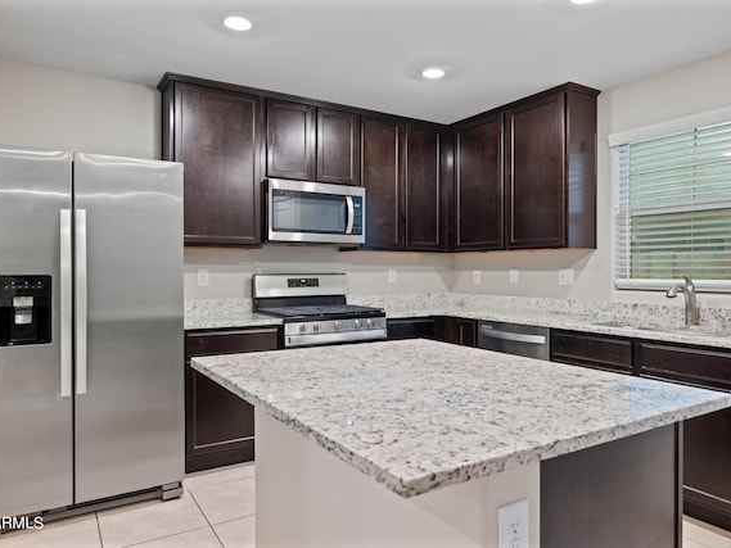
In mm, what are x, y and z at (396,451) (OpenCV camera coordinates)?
(49, 280, 832)

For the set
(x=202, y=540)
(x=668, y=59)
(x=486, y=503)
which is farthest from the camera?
(x=668, y=59)

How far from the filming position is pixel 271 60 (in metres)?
3.04

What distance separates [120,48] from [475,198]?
8.53ft

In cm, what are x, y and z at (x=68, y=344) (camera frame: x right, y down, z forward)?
(-140, 33, 247)

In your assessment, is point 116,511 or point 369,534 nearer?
point 369,534

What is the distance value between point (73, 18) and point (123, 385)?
5.97 feet

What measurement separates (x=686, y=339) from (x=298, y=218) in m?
2.37

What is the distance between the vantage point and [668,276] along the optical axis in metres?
3.19

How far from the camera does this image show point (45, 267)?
7.97 feet

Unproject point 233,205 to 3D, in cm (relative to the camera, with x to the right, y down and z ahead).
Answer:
(-86, -44, 341)

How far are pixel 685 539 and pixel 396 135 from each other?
3.10 m

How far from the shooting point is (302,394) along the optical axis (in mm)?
1237

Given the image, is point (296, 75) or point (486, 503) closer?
point (486, 503)

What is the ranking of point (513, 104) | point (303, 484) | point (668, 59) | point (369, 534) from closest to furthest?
point (369, 534) → point (303, 484) → point (668, 59) → point (513, 104)

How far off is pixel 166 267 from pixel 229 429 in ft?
3.48

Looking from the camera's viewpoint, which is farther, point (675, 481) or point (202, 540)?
point (202, 540)

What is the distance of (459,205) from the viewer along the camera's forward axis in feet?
14.0

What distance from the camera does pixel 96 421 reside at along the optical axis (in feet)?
8.44

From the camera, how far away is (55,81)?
321 centimetres

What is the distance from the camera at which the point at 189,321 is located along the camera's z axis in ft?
10.5

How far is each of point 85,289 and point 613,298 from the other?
10.2 ft

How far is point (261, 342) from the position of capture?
126 inches
